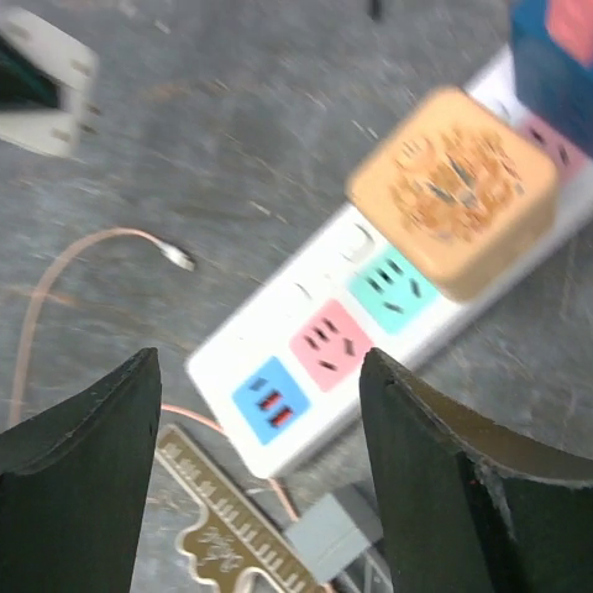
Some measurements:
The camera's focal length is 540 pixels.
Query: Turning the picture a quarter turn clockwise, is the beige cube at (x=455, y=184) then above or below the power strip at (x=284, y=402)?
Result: Below.
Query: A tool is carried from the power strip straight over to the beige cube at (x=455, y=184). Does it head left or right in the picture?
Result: Right.
